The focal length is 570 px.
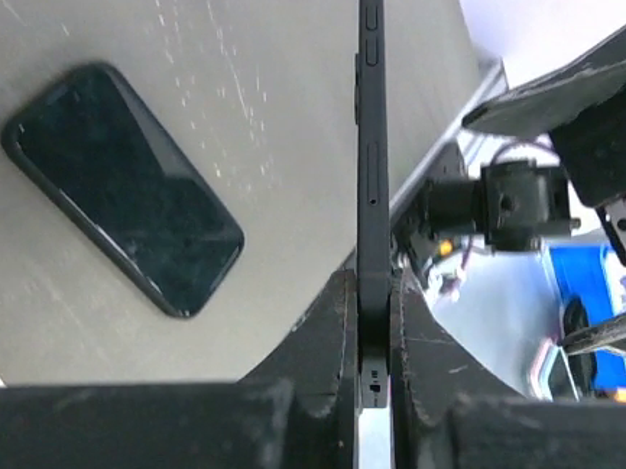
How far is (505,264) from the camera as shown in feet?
2.51

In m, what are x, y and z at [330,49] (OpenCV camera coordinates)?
(0.016, -0.161, 0.488)

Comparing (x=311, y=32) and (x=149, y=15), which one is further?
(x=311, y=32)

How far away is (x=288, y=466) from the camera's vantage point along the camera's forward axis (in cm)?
3.8

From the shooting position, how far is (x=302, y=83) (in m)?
0.46

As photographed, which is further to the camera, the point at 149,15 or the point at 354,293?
the point at 149,15

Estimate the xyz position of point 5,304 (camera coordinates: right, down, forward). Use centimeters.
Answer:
(-14.9, 3.4, 29.1)

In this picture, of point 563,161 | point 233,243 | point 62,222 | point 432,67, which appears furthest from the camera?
point 432,67

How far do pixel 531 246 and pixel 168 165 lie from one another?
326 millimetres

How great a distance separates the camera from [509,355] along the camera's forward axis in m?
0.77

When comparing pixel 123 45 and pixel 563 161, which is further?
pixel 123 45

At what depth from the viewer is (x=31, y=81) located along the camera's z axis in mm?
301

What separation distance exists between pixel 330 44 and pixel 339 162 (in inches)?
4.09

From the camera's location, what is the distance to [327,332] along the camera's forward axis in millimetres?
101

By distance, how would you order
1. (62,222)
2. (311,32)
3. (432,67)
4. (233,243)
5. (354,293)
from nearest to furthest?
1. (354,293)
2. (62,222)
3. (233,243)
4. (311,32)
5. (432,67)

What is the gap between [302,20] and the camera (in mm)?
461

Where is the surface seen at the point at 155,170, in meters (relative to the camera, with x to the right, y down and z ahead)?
(-0.092, -0.038, 0.342)

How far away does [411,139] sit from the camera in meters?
0.59

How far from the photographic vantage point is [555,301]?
922 millimetres

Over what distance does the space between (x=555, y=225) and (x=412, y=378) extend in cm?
45.8

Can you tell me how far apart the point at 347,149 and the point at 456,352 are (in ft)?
1.40

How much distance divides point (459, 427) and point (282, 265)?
0.41 metres

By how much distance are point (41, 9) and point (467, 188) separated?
38.9 cm
